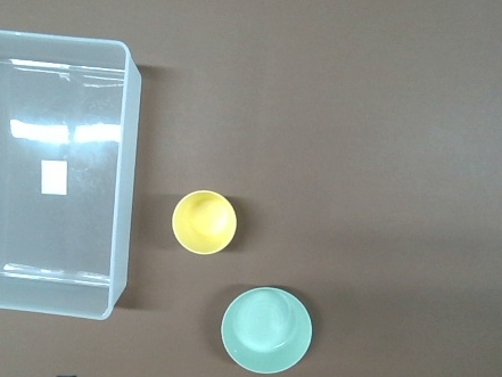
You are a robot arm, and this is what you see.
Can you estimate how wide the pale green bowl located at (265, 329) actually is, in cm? Approximately 12.7 centimeters.
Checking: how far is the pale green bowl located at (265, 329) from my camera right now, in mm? Approximately 630 millimeters.
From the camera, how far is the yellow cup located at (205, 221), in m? Approximately 0.608 meters.
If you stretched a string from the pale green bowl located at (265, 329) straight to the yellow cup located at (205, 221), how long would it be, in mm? Approximately 177 millimeters.
